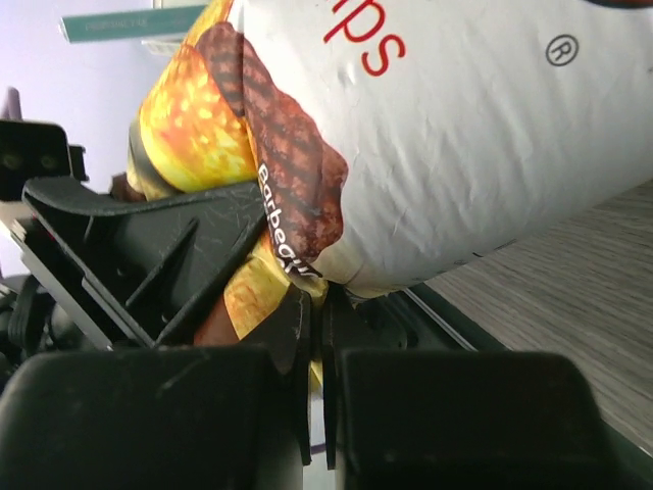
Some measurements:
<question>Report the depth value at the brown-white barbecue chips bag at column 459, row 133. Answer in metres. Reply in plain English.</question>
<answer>0.08 m from the camera.</answer>
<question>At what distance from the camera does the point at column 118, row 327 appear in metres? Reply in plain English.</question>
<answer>I'd estimate 0.16 m.</answer>
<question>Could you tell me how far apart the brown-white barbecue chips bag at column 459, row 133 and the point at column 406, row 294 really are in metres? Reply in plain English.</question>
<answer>It's about 0.28 m.</answer>
